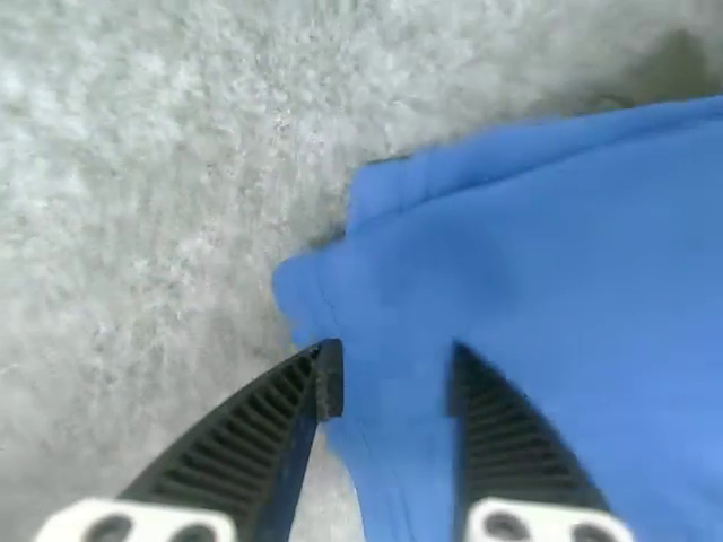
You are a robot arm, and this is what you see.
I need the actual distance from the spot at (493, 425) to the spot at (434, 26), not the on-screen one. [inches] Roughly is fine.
4
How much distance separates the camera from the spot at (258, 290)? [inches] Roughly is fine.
7
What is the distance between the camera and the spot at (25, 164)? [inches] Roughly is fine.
6
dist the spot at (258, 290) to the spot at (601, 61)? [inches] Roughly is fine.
5
